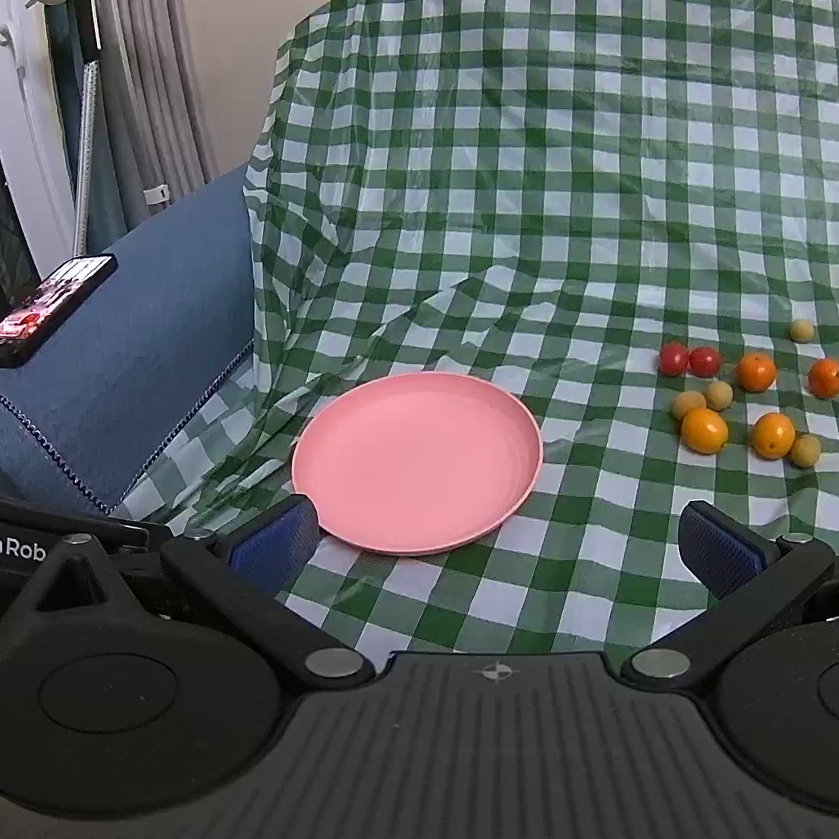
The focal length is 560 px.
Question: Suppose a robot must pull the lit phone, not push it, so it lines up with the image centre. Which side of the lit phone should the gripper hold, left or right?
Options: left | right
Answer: right

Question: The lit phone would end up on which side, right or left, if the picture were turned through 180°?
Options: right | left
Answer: right

